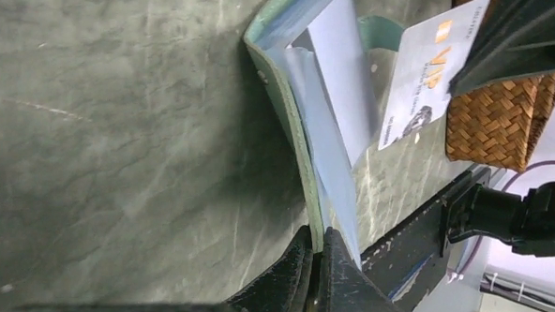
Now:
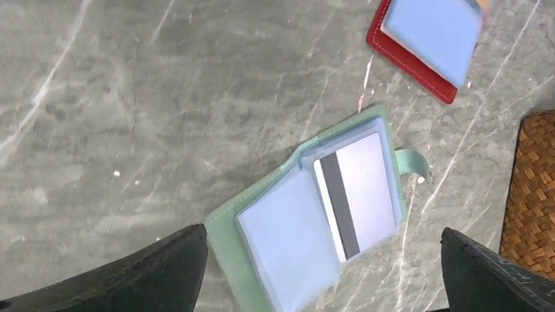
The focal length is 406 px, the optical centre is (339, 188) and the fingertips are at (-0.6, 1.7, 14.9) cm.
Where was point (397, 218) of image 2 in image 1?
[369, 124]
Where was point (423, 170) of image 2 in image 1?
[394, 42]
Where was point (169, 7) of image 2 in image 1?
out of view
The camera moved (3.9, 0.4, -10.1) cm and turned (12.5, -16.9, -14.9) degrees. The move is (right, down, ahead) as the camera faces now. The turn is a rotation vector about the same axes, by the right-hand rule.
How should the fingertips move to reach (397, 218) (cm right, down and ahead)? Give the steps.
In image 1: (369, 124)
Lens distortion: small
Corrected for the turn = (369, 124) rotated by (-12.5, 16.9, 14.9) degrees = (499, 238)
Parallax in x = 499 − 397 = 102 px
Pixels from centre = 499 − 339 = 160 px
Depth = (focal length × move right − pixels from centre × move ahead) ÷ parallax = (406 × 3.9 − 160 × (-10.1)) ÷ 102 = (1583.4 − (-1616)) ÷ 102 = 3199.4 ÷ 102 = 31.4 cm
Right of the camera = (x − centre x) × depth ÷ focal length = (397 − 339) × 31.4 ÷ 406 = 4.5 cm
Down from the camera = (y − centre y) × depth ÷ focal length = (218 − 188) × 31.4 ÷ 406 = 2.3 cm
Offset = (right, down, depth) − fingertips = (4.5, 2.3, 31.4) − (-0.6, 1.7, 14.9) = (5.1, 0.6, 16.5) cm
Would the fingertips close on that exact spot? no
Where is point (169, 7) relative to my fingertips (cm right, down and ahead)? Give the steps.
In image 1: out of view, so can't triangulate
Estimated depth ≈ 20.2 cm
Right of the camera = (x − centre x) × depth ÷ focal length = (169 − 339) × 20.2 ÷ 406 = -8.5 cm
Down from the camera = (y − centre y) × depth ÷ focal length = (7 − 188) × 20.2 ÷ 406 = -9.0 cm
Offset = (right, down, depth) − fingertips = (-8.5, -9.0, 20.2) − (-0.6, 1.7, 14.9) = (-7.9, -10.7, 5.3) cm
Would the fingertips close on that exact spot? no
